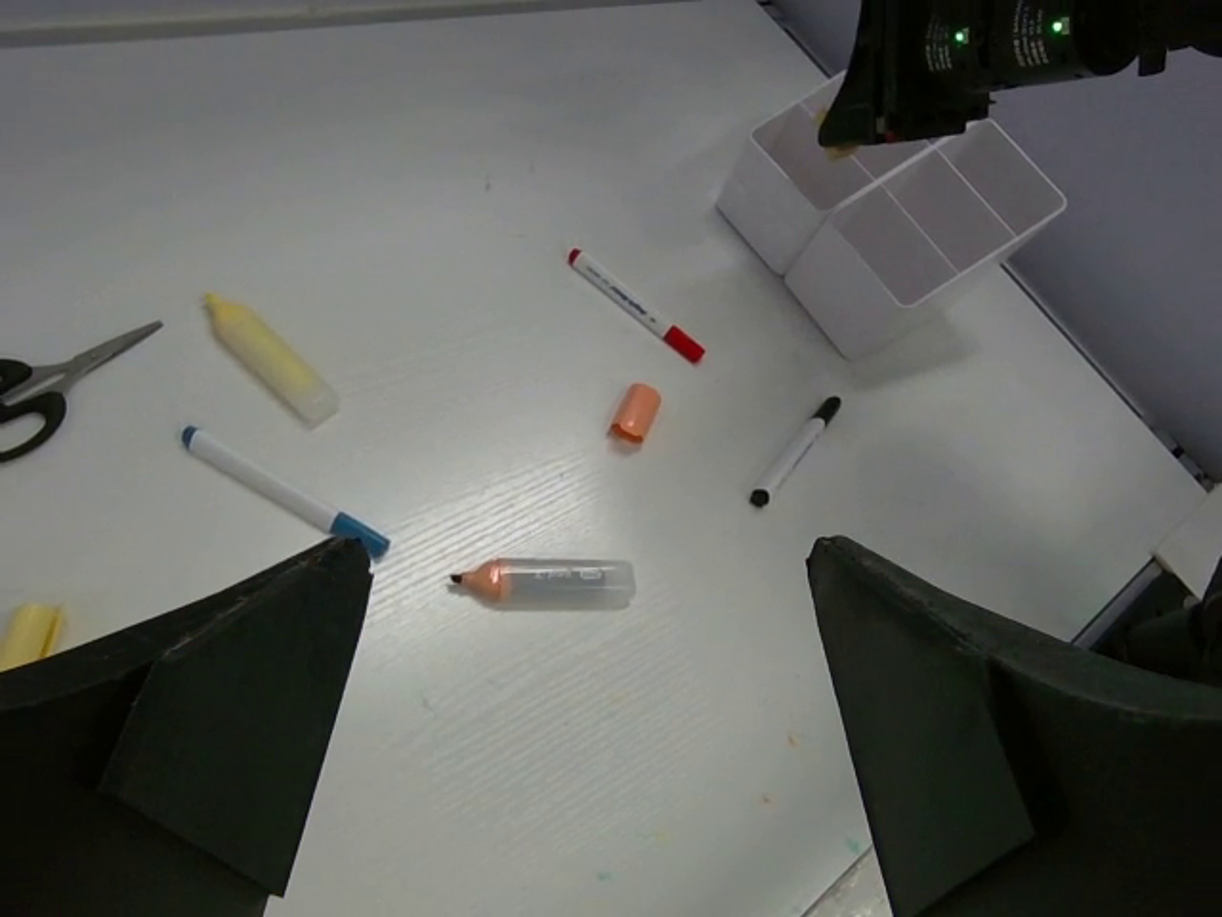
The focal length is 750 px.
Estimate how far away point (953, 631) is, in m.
0.092
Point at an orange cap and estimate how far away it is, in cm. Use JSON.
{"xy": [638, 409], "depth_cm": 48.3}
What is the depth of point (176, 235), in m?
0.451
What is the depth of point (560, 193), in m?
0.578
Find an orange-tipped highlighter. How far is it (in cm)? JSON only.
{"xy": [510, 581], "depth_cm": 40.3}
